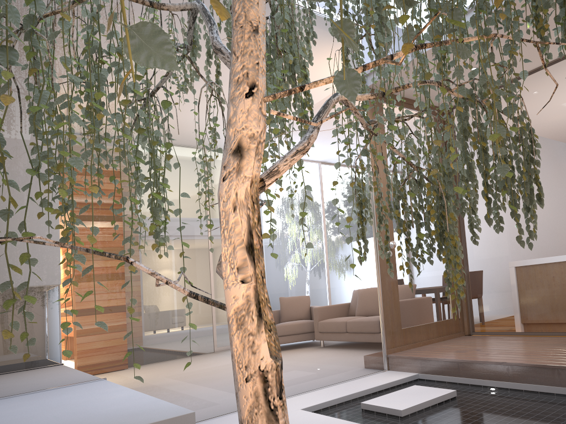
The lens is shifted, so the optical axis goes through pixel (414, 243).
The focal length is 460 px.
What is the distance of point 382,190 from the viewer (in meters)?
4.31

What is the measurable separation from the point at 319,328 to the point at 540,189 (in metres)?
2.63

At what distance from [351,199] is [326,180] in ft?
7.52

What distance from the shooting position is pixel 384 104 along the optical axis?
4469 mm

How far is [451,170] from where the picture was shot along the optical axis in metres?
1.61

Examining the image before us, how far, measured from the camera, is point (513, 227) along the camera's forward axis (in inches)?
177

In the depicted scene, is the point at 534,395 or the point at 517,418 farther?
the point at 534,395

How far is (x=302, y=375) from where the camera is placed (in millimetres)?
3528

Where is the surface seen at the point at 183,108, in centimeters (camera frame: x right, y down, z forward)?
(-158, -92, 315)

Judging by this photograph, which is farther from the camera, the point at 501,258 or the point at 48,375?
the point at 501,258

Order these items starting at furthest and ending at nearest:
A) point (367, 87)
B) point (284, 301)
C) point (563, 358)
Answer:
point (284, 301) > point (563, 358) > point (367, 87)

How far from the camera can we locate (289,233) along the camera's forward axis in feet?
11.8

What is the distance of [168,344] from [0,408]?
891 millimetres

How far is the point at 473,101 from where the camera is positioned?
4.63 feet

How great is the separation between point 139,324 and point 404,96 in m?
3.09

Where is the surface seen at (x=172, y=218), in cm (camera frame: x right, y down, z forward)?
(-157, -16, 302)

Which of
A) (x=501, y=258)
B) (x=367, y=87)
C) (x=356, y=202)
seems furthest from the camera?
(x=501, y=258)

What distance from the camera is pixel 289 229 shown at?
360cm

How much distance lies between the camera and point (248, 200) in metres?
0.94

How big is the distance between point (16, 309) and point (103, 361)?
0.51 meters

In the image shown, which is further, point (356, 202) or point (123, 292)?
point (123, 292)

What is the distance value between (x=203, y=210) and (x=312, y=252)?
2.92 ft

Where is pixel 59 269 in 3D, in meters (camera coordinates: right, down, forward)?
(-1.97, 0.14, 2.59)
